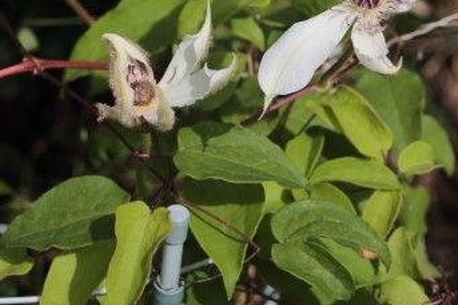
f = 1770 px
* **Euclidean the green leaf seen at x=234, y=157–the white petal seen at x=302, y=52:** 5.4 cm
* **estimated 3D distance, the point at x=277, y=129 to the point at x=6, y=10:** 52.1 cm
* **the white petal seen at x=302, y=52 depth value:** 76.8 cm
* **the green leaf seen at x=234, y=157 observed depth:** 76.4 cm
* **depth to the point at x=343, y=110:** 83.6 cm
